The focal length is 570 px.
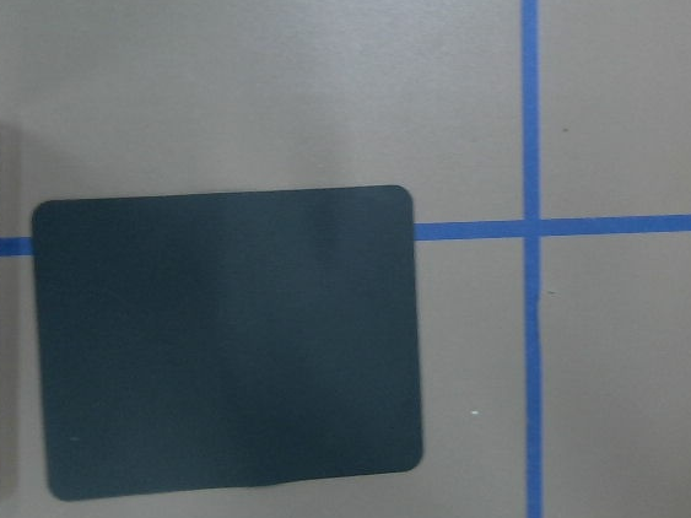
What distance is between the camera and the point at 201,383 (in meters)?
0.317

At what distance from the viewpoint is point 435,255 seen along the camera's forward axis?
324mm

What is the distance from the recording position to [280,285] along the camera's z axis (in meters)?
0.318

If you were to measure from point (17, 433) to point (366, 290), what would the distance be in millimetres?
204

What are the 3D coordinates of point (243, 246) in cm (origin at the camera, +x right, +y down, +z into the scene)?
(-5.6, -0.7, 31.5)

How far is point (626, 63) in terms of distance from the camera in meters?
0.327

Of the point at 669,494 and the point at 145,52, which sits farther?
the point at 669,494

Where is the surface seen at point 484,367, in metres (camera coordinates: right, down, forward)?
(0.081, 0.063, 0.330)

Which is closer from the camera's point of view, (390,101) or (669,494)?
(390,101)

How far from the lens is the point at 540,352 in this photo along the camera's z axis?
332mm

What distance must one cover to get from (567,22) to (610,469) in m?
0.266

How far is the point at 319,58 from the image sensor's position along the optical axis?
313mm

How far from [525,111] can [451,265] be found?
9.9 cm

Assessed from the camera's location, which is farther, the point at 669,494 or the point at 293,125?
the point at 669,494

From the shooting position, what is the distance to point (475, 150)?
323 millimetres

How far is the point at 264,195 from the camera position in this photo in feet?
1.030

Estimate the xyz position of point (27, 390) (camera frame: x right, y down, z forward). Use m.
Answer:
(-0.171, 0.071, 0.308)

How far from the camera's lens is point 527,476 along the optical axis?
33.5 centimetres

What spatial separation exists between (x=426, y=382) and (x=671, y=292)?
0.158 m

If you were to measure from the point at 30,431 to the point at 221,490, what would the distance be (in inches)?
4.25

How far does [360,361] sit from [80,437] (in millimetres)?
158
